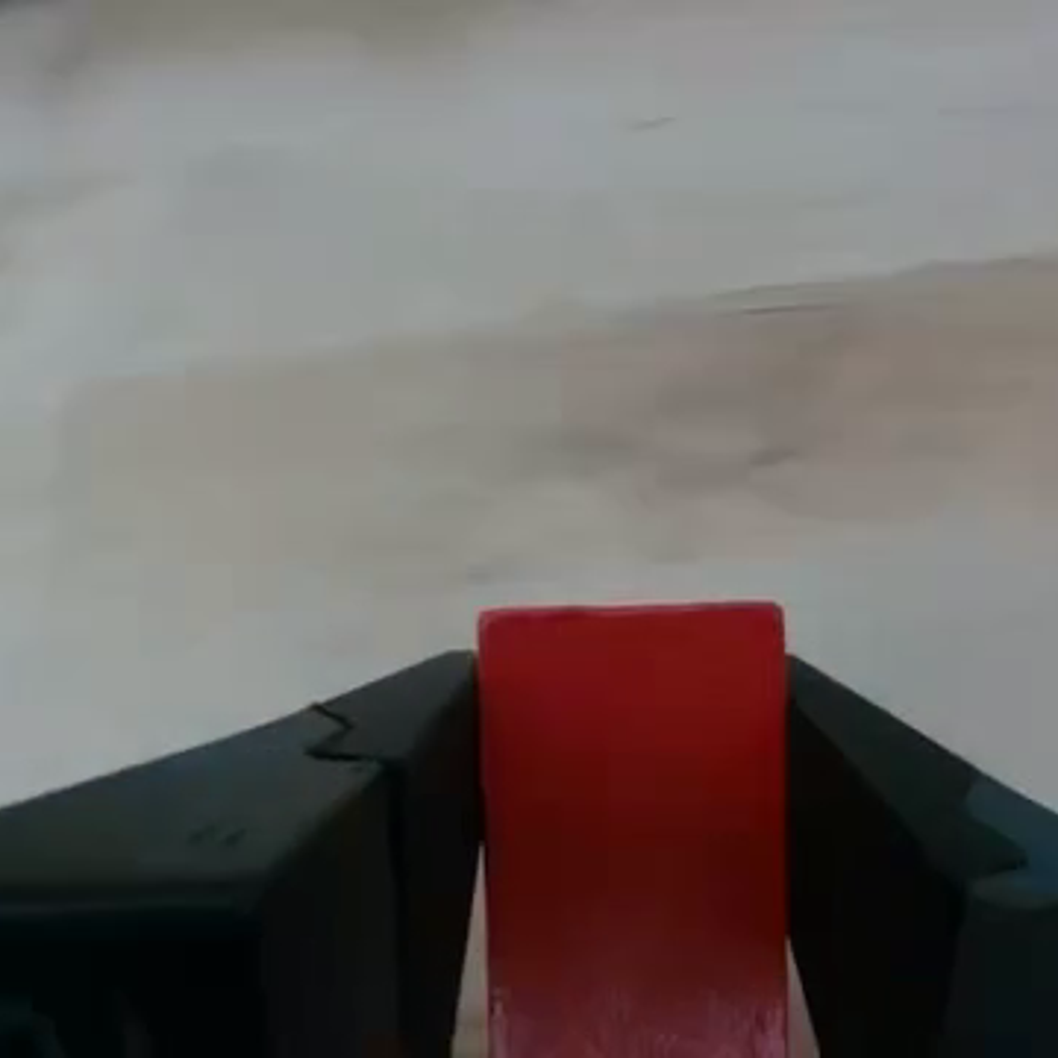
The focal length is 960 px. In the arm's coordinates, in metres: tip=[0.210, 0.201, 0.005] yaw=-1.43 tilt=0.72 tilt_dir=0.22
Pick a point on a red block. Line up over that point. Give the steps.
Red block: pixel (630, 809)
Spot straight below the gripper: (611, 705)
Gap right in the picture ≈ 0.001 m
Gap up in the picture ≈ -0.013 m
Picture right, in the arm's axes = (cos(yaw), sin(yaw)) = (cos(-1.43), sin(-1.43)) = (0.140, -0.990)
Picture up, in the arm's axes = (-sin(yaw), cos(yaw)) = (0.990, 0.140)
Move = gap right * picture right + gap up * picture up = 0.001 * (0.140, -0.990) + (-0.013) * (0.990, 0.140) = (-0.013, -0.003) m
Target = tip + move = (0.210, 0.201) + (-0.013, -0.003) = (0.197, 0.198) m
Distance to move = sqrt((-0.013)^2 + (-0.003)^2) = 0.013 m
Already lined up (within 0.02 m)? 0.013 < 0.02, so yes
